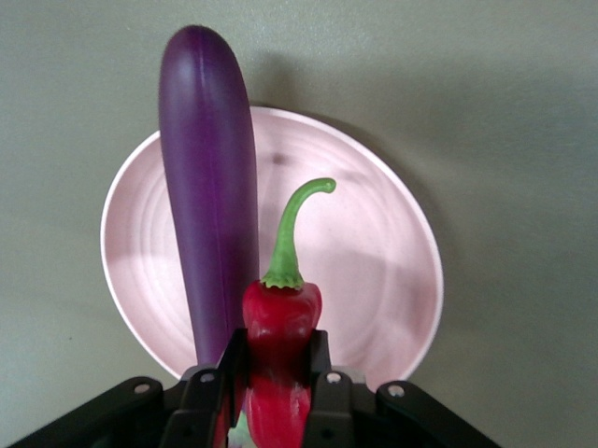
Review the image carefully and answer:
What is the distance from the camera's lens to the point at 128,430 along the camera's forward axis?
101 millimetres

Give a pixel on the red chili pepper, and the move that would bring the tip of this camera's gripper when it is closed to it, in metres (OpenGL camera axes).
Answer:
[279, 323], offset (0.002, 0.025, 0.024)

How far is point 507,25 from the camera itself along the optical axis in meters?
0.15

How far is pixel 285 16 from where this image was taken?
17.2 cm

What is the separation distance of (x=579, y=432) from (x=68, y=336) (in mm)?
369

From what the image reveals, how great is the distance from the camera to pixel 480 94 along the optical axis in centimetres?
16.7

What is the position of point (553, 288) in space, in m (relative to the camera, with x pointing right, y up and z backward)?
(0.136, -0.033, -0.194)

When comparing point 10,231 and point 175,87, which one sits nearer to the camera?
point 175,87

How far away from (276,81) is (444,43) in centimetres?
8.1

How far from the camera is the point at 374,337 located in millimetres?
215

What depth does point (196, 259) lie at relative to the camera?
159mm

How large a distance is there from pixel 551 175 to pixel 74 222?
0.29 meters

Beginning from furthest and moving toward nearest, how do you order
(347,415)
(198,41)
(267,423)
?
(267,423) → (198,41) → (347,415)

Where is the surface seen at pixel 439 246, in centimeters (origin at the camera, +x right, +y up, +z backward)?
(7.6, -1.0, -19.8)

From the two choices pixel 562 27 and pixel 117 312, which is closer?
pixel 562 27

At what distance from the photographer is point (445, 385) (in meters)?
0.23

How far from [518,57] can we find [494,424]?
0.722 ft

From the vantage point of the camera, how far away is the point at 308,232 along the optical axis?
0.20m

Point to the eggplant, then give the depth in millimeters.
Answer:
[210,177], 143 millimeters
